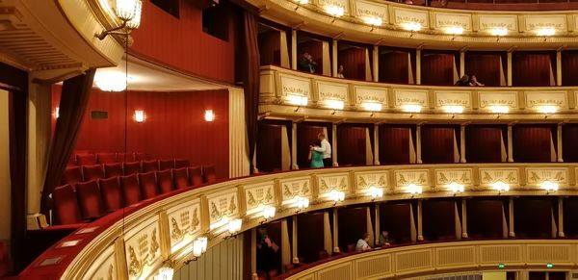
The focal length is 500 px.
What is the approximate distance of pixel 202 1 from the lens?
729 cm

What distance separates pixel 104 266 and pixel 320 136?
6807 mm

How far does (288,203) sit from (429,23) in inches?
253

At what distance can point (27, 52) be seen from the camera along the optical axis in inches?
133

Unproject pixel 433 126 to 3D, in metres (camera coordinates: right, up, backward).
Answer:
(3.73, 0.35, -13.08)

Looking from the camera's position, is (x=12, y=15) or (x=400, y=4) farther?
(x=400, y=4)

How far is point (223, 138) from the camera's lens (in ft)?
26.9

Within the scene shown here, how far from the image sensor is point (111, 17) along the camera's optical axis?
3189mm

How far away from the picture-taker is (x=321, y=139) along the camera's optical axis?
9.50 meters

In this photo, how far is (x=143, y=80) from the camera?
7.46m

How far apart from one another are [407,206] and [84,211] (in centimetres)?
940

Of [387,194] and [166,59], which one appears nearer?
[166,59]

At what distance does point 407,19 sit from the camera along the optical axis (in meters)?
12.1

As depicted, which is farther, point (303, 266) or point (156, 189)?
point (303, 266)

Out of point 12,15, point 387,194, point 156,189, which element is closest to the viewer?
point 12,15

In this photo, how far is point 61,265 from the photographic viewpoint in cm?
222

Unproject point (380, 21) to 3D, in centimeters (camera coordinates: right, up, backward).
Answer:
(209, 272, -1157)

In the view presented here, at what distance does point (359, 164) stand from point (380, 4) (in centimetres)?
378

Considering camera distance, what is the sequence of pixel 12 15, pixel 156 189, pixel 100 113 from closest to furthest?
pixel 12 15 → pixel 156 189 → pixel 100 113

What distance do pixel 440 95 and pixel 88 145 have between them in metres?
8.04

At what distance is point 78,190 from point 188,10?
3.64 metres

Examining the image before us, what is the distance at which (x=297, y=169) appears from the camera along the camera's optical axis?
9.02m

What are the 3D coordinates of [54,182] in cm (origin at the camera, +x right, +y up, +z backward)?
(-186, -34, -401)
